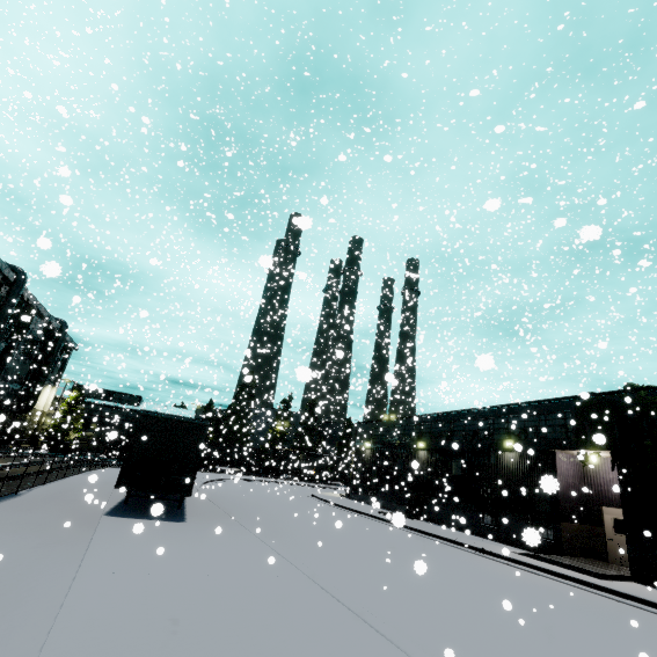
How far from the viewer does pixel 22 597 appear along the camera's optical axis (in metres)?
7.23

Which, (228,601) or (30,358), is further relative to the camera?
(30,358)

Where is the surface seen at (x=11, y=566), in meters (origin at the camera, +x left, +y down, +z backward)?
(7.00, 5.28, -8.50)

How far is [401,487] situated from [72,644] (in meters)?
29.7

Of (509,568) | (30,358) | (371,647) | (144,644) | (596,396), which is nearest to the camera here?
(144,644)

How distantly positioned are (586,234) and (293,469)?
7171cm

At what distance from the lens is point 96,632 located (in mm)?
5360

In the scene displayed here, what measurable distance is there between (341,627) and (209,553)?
5.16 meters

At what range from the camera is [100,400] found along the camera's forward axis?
216 ft

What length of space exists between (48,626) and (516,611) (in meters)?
10.7

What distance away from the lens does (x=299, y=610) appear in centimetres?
714

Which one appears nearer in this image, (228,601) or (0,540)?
(228,601)

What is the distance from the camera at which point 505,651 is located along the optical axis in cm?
720

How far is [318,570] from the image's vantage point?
1114 centimetres

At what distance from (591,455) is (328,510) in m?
18.1

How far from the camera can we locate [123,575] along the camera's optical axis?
304 inches

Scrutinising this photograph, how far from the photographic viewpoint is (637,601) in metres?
12.3

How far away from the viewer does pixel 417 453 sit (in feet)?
100

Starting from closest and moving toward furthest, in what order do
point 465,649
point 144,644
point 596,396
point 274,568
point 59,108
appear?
point 144,644 → point 465,649 → point 59,108 → point 274,568 → point 596,396

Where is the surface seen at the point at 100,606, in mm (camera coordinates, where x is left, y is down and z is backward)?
(3663, 4503, -6154)

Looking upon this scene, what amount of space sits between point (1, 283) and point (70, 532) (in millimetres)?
34661

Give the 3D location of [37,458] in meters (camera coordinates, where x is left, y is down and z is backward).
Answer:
(24.97, 11.26, -32.95)

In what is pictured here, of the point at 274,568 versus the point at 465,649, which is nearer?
the point at 465,649
